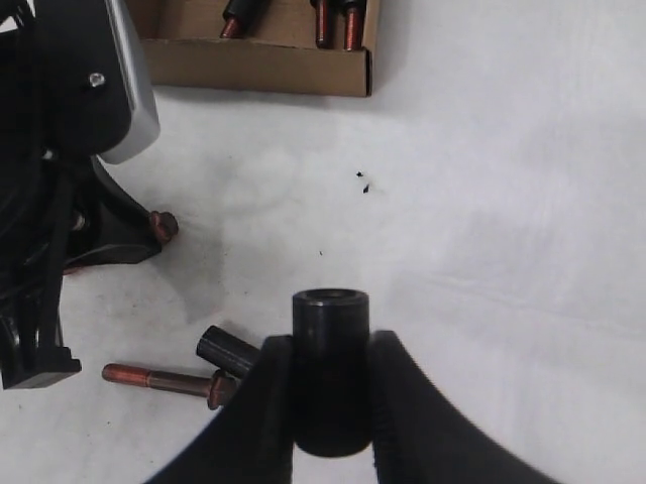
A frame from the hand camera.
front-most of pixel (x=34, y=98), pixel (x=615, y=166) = Pixel (x=34, y=98).
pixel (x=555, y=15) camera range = 12 inches.
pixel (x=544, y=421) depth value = 10 inches.
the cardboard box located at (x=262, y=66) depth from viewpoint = 11 inches.
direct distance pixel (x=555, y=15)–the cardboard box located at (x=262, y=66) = 7 inches.
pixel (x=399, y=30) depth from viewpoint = 12 inches.
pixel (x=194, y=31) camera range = 12 inches.
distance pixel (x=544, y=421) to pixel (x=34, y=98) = 10 inches.
